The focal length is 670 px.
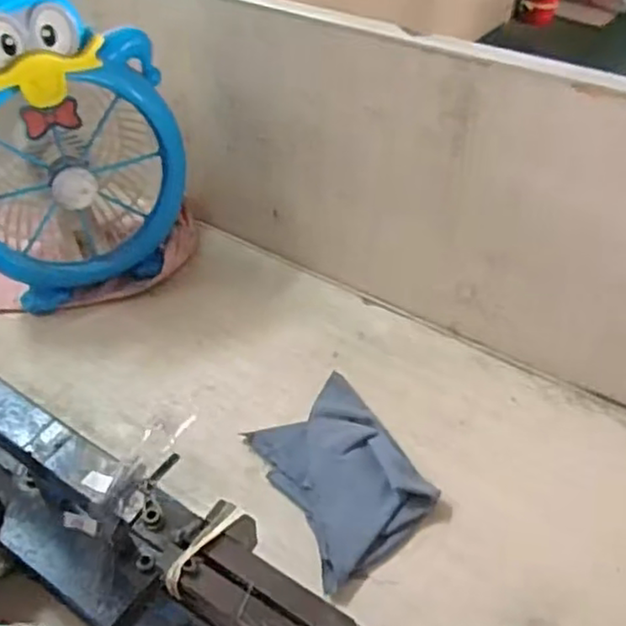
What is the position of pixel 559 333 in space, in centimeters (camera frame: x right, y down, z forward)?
(22.1, 2.0, 62.3)

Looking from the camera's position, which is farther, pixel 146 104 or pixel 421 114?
pixel 146 104

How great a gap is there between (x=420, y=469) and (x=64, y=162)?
436mm

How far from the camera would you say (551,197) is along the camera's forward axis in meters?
0.550

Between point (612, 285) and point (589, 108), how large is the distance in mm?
150

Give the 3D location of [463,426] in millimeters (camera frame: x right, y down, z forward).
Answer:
(135, 103, 613)

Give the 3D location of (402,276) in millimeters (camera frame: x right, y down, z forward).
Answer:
(86, -35, 670)

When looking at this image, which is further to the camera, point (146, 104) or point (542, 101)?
point (146, 104)

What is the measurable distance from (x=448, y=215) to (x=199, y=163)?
292 millimetres

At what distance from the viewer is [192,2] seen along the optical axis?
0.629 metres

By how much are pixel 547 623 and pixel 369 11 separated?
7.130ft

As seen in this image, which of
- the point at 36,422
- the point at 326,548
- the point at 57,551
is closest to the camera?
the point at 36,422

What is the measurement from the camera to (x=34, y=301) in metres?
0.693

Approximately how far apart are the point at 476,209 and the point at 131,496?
0.372 metres

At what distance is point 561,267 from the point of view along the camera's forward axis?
1.918 feet

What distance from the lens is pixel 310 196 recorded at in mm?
697

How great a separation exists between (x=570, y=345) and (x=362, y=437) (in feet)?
0.696

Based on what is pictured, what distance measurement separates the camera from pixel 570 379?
638mm

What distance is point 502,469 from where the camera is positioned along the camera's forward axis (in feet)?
1.904

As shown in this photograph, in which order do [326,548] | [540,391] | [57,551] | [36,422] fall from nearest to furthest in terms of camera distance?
[36,422] < [57,551] < [326,548] < [540,391]

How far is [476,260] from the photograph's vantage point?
2.023 feet

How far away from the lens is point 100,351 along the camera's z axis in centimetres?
66.5
